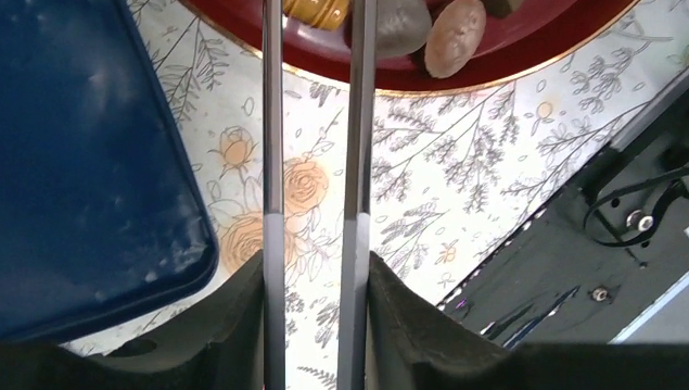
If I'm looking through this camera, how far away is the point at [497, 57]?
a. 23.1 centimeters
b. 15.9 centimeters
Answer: a
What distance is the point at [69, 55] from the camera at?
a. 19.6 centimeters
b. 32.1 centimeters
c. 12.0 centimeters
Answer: a
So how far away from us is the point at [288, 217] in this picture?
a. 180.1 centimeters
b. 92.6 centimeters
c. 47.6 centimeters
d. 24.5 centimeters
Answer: d
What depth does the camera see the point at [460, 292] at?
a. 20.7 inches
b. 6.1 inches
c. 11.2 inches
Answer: c
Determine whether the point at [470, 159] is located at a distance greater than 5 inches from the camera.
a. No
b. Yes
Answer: b
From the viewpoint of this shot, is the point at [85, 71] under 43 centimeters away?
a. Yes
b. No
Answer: a
